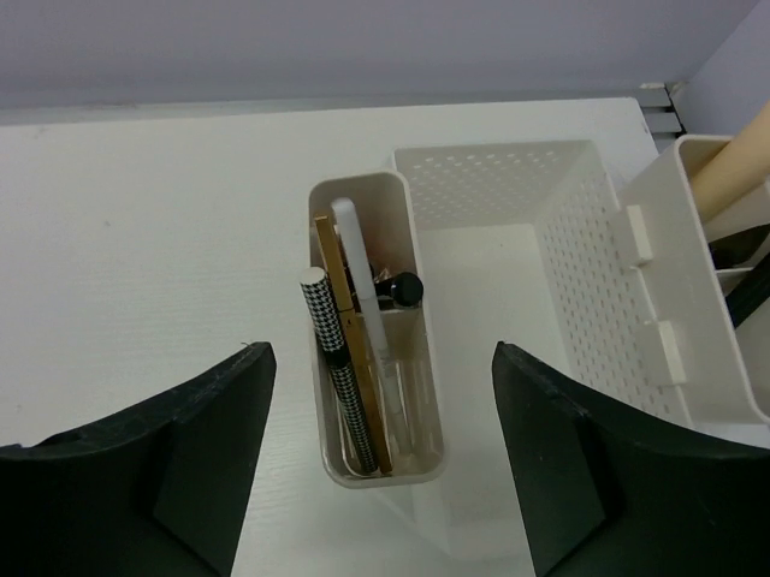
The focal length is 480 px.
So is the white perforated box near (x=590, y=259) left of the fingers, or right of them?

Right.

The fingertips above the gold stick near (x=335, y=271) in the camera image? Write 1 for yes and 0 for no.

0.

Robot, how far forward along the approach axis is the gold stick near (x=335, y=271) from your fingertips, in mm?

~31 mm.

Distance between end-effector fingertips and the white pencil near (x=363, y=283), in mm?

~30 mm.

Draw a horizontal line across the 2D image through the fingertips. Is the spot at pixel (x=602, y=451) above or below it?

Below.

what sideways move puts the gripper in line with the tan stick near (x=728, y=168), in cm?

15.7 cm right.

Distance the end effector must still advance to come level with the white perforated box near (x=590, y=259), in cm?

~11.4 cm.

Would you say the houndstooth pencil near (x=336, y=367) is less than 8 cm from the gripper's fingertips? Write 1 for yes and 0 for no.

1

